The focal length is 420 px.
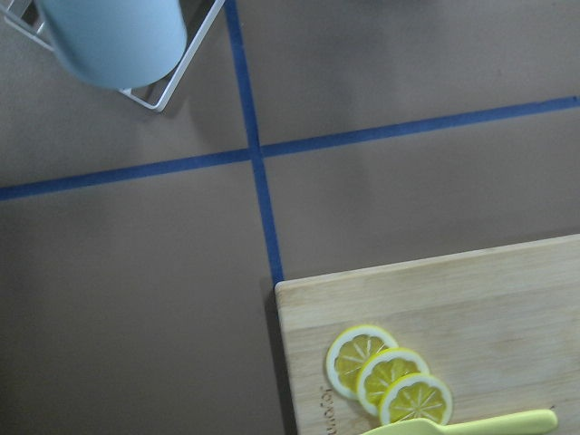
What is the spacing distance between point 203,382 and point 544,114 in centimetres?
35.1

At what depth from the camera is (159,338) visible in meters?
0.34

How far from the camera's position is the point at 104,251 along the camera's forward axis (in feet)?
1.09

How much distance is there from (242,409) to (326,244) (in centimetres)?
14.9

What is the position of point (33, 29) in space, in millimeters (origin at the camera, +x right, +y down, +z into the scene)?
(-194, -144, 316)

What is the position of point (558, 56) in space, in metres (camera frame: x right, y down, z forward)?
(0.218, -0.133, 0.341)

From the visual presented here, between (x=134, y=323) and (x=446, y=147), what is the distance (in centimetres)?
28.7

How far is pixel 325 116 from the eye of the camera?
33.7cm

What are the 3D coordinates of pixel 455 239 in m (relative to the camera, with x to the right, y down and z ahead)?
(0.134, 0.016, 0.343)

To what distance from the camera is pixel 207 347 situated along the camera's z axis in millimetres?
338

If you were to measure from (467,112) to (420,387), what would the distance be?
8.66 inches

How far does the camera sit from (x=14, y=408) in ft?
1.09

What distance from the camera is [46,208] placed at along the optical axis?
33.0 centimetres

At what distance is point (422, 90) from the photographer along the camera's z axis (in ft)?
1.11

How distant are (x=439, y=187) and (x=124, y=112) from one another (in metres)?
0.26

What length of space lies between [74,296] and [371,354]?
0.24 meters

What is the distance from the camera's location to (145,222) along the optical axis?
33.3 cm

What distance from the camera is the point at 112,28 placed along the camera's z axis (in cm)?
21.0
